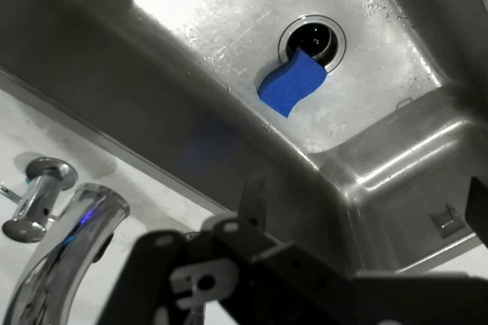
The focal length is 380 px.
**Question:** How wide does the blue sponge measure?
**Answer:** 6.9 cm wide.

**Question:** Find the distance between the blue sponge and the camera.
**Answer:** That's 64.9 cm.

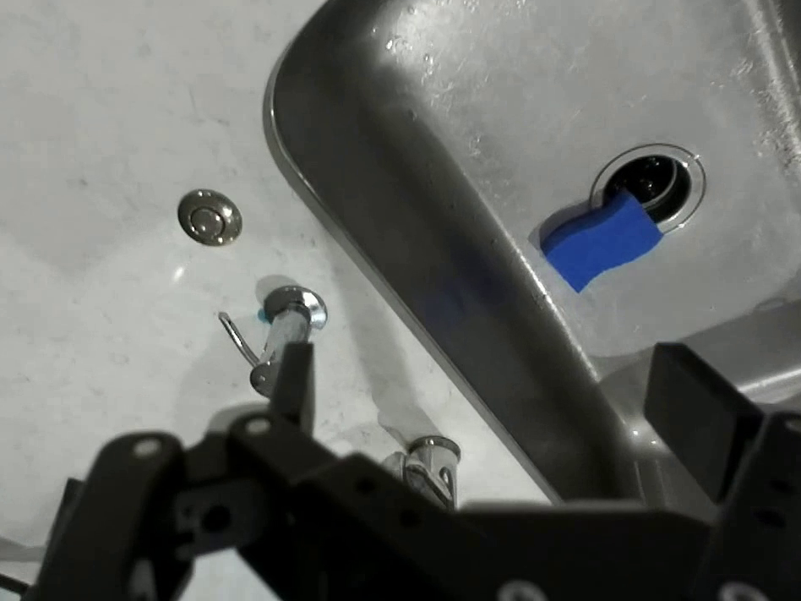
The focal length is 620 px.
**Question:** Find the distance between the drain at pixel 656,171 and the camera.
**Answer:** That's 66.7 cm.

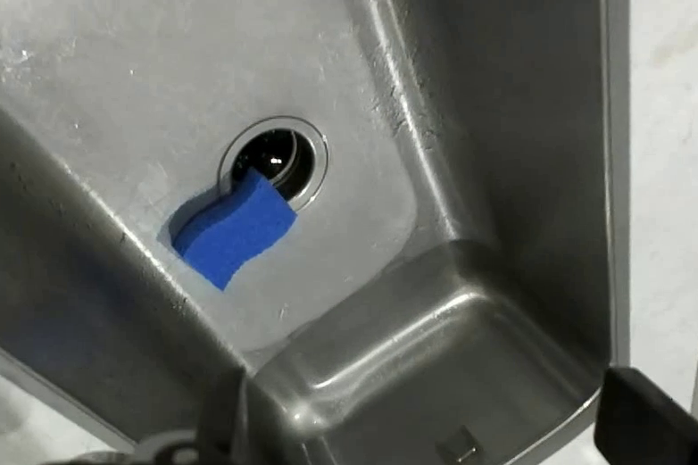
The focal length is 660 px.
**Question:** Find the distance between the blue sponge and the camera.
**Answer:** That's 64.3 cm.

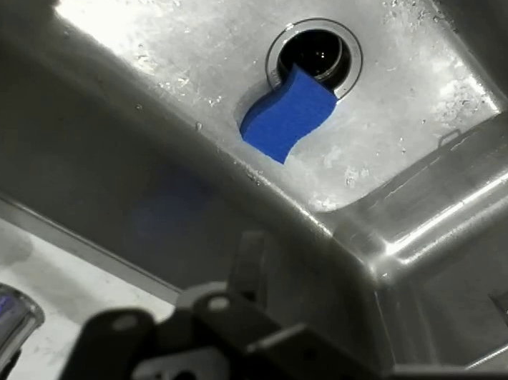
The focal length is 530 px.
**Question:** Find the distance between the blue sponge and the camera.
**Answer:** That's 64.2 cm.

